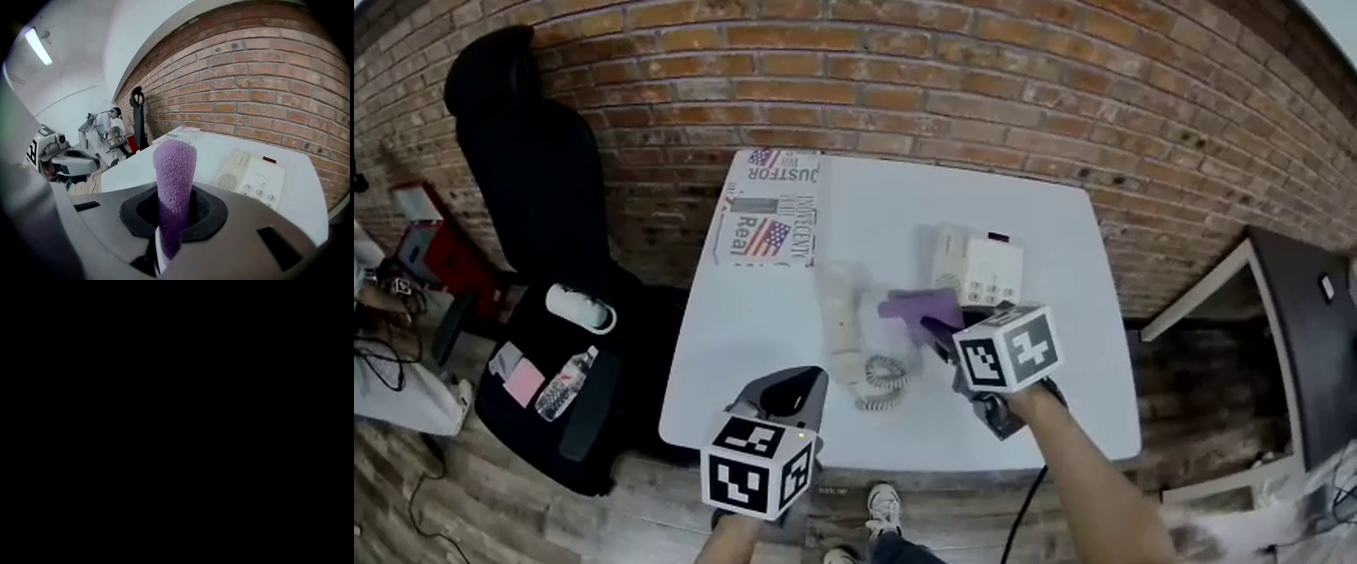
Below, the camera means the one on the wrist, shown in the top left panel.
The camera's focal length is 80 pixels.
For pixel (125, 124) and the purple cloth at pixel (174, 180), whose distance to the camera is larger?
Pixel (125, 124).
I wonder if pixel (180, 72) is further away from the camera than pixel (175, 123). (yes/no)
No.
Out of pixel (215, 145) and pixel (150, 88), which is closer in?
Pixel (215, 145).
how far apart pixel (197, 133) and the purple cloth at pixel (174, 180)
Roughly 0.440 m.
